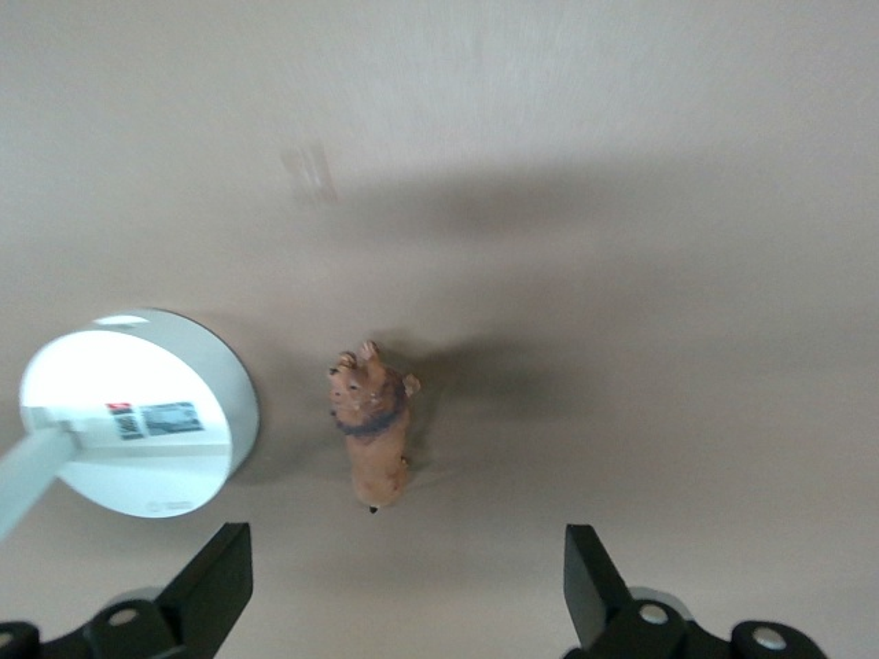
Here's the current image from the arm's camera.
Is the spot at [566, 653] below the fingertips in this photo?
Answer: Yes.
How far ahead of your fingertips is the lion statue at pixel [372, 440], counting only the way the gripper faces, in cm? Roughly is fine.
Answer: 8 centimetres more.
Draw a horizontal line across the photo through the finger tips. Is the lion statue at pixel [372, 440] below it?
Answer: No.
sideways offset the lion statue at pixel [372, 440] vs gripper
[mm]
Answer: Roughly 22 millimetres left for the lion statue at pixel [372, 440].
